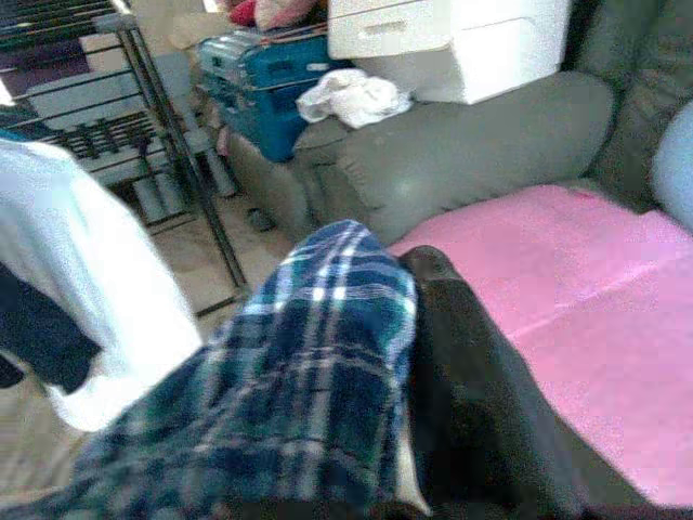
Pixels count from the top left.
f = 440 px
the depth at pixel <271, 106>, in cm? 96.2
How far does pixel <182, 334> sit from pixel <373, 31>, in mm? 658
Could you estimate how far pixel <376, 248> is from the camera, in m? 0.091
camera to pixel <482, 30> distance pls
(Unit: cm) 75.8
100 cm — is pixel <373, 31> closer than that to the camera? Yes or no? Yes.
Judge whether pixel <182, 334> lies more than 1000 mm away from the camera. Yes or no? No.
